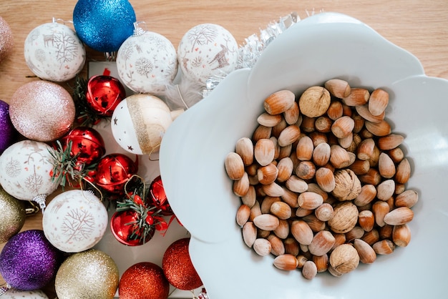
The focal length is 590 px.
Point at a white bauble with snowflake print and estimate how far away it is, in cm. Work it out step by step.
Position in the image: (147, 62)
Edge pixels: (136, 25), (156, 93)
Size in pixels = sqrt((156 - 136)^2 + (93 - 25)^2) = 71 px
Physical size: about 6.9 cm
Depth = focal length * physical size / size in pixels = 590 * 6.9 / 71 = 57.3 cm
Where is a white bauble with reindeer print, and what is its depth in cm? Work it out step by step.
Position in the image: (207, 52)
Edge pixels: (179, 66), (235, 39)
Size in pixels = sqrt((235 - 179)^2 + (66 - 39)^2) = 62 px
Physical size: about 5.8 cm
Depth = focal length * physical size / size in pixels = 590 * 5.8 / 62 = 55.2 cm
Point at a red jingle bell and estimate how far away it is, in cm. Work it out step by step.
Position in the image: (85, 144)
Edge pixels: (68, 133), (101, 157)
Size in pixels = sqrt((101 - 68)^2 + (157 - 133)^2) = 41 px
Physical size: about 4.1 cm
Depth = focal length * physical size / size in pixels = 590 * 4.1 / 41 = 59.0 cm
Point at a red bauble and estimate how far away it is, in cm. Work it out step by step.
Position in the image: (180, 266)
Edge pixels: (173, 242), (187, 290)
Size in pixels = sqrt((187 - 173)^2 + (290 - 242)^2) = 50 px
Physical size: about 4.9 cm
Depth = focal length * physical size / size in pixels = 590 * 4.9 / 50 = 57.8 cm
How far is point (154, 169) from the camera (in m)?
0.625
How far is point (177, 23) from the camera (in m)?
0.634
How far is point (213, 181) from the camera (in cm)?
53.1
